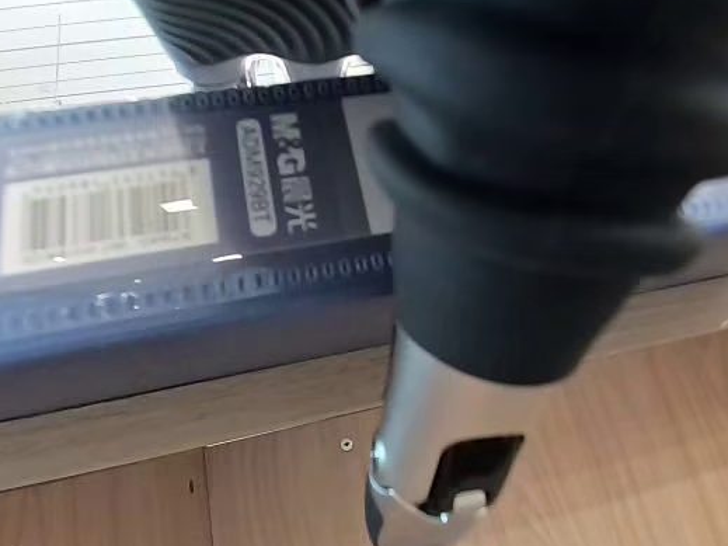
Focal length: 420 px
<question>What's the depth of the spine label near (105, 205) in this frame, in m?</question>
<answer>0.071 metres</answer>
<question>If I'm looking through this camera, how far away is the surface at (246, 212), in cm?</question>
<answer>7.0 centimetres</answer>
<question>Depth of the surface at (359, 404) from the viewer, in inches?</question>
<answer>3.4 inches</answer>
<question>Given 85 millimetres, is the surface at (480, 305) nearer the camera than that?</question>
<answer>yep</answer>
